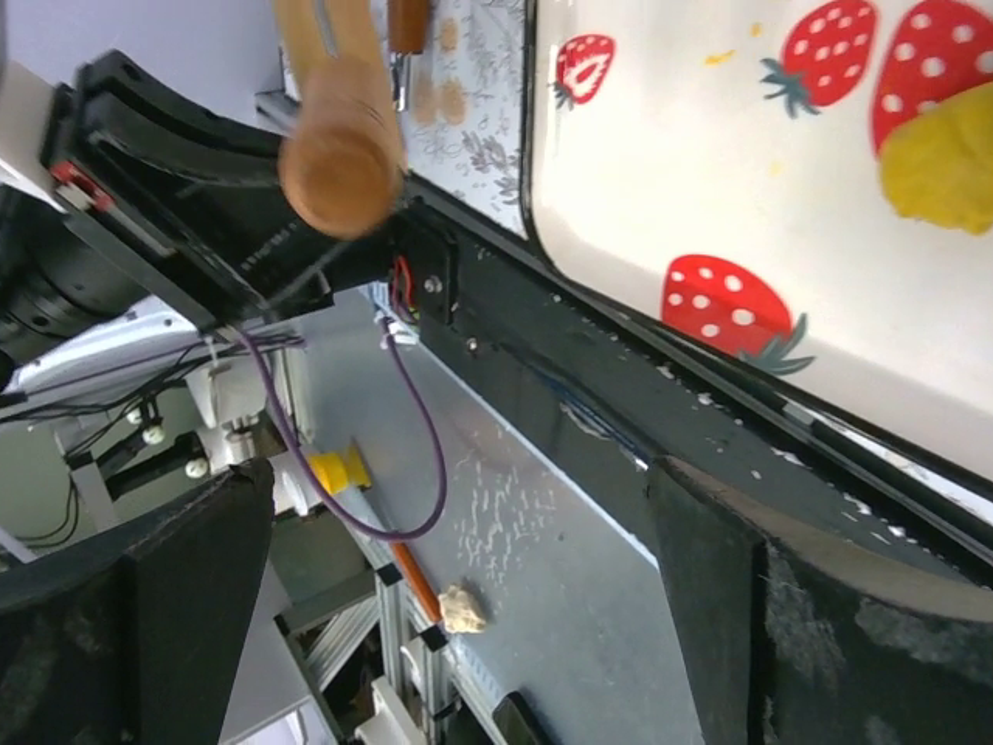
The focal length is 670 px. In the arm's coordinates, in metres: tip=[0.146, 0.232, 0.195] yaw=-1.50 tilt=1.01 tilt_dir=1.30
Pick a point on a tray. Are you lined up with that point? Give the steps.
Tray: at (711, 213)
Where the gripper would land if it went straight down: (906, 268)
Gap right in the picture: about -0.084 m
Gap up in the picture: about -0.005 m (measured parallel to the ground, though from here the point appears above the landing spot)
Picture right, in the arm's axes = (cos(yaw), sin(yaw)) = (cos(-1.50), sin(-1.50)) = (0.071, -0.997)
Picture up, in the arm's axes = (-sin(yaw), cos(yaw)) = (0.997, 0.071)
Move = gap right * picture right + gap up * picture up = -0.084 * (0.071, -0.997) + (-0.005) * (0.997, 0.071) = (-0.011, 0.083) m
Target = tip + move = (0.146, 0.232) + (-0.011, 0.083) = (0.135, 0.315) m
Length of the move = sqrt((-0.011)^2 + 0.083^2) = 0.084 m
Lined up (within 0.02 m)? 0.084 >= 0.02, so no
